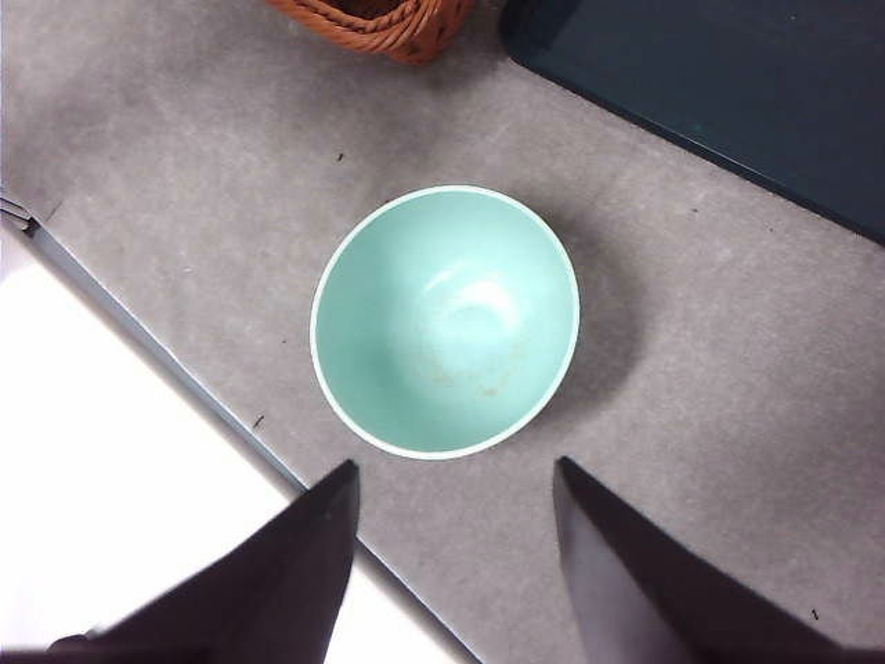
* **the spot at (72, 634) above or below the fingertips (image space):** below
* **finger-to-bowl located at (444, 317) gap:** 7.9 in
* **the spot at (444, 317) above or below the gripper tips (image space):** above
